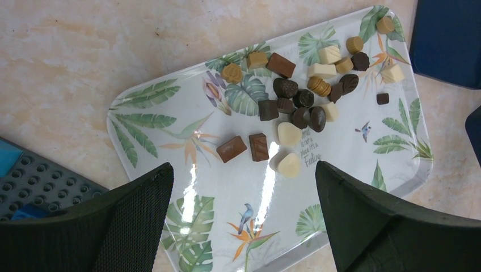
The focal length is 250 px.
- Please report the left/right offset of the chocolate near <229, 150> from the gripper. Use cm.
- left 1.9 centimeters
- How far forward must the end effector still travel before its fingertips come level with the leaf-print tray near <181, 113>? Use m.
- about 0.139 meters
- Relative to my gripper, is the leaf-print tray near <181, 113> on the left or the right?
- left
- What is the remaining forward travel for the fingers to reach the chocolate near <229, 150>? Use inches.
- about 4.1 inches
